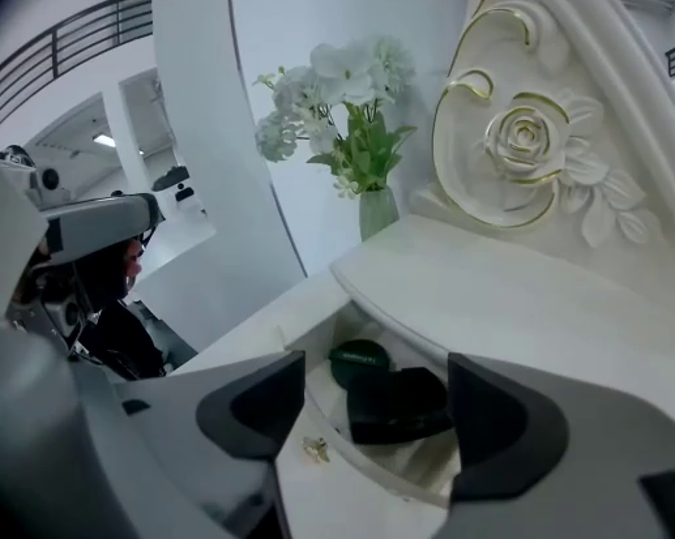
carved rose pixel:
524,141
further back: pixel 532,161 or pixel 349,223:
Pixel 349,223.
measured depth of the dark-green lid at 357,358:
17 cm.
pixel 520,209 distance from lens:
12 cm.
